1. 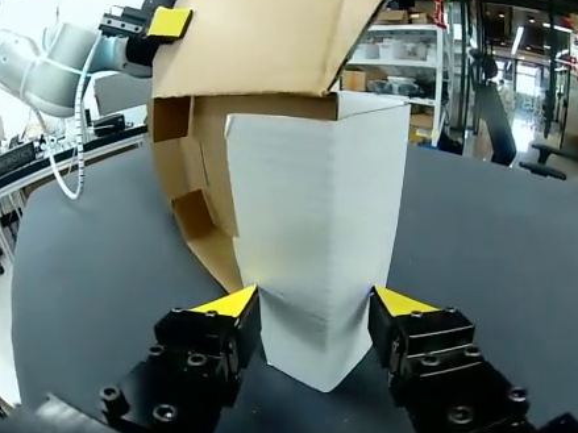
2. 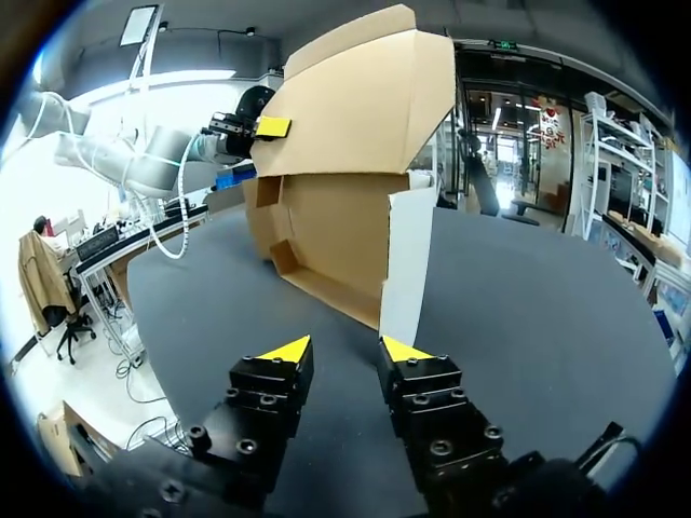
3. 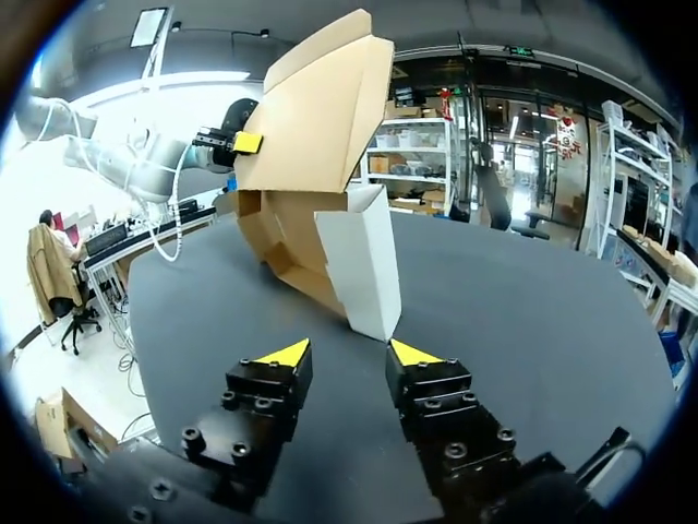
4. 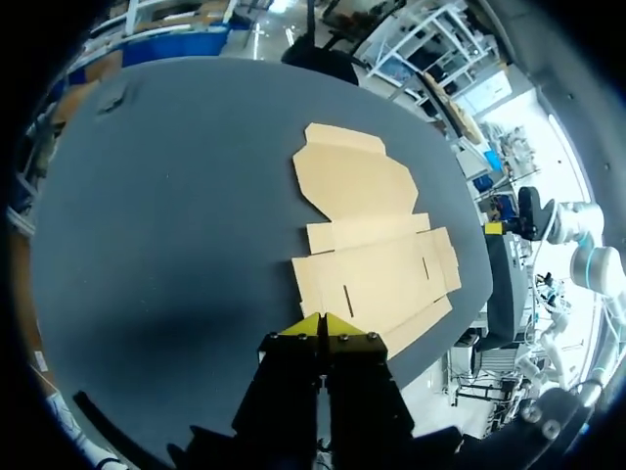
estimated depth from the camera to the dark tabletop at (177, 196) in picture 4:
19.6 centimeters
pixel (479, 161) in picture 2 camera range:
129.6 centimeters
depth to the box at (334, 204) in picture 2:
24.1 centimeters
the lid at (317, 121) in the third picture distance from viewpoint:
15.2 centimeters
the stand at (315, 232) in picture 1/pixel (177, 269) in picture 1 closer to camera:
The stand at (315, 232) in picture 1
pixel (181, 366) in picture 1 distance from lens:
6.9 centimeters
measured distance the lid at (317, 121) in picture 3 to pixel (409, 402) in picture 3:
18.6 centimeters
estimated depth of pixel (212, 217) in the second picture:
164.3 centimeters
